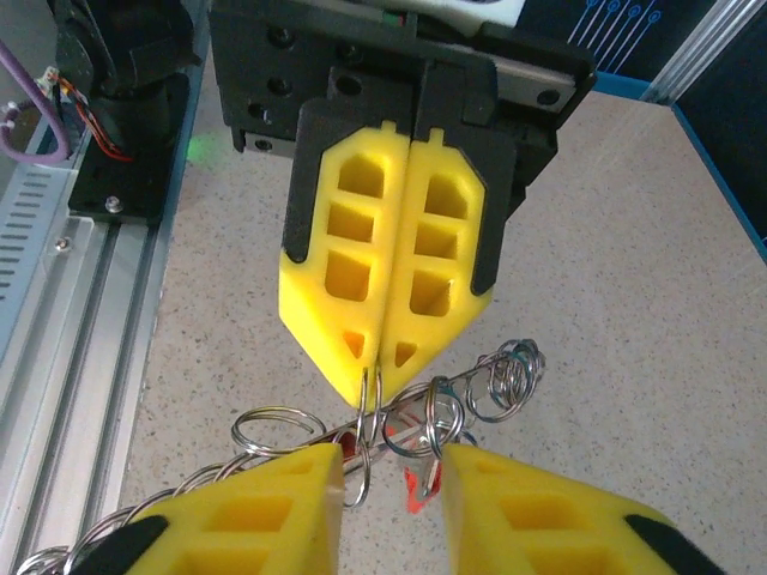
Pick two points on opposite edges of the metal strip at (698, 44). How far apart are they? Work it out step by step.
Physical size ~ 5.5 cm
Edge pixels: (689, 35), (714, 59)
Size in the image = sqrt((714 - 689)**2 + (59 - 35)**2) = 35 px
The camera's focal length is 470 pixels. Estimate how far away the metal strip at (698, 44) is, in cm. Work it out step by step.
Depth = focal length * physical size / size in the image = 470 * 5.5 / 35 = 73.9 cm
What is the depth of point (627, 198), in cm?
59.7
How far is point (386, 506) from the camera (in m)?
0.328
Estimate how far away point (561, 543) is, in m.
0.057
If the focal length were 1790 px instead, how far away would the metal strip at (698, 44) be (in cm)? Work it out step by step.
Depth = focal length * physical size / size in the image = 1790 * 5.5 / 35 = 281.3 cm
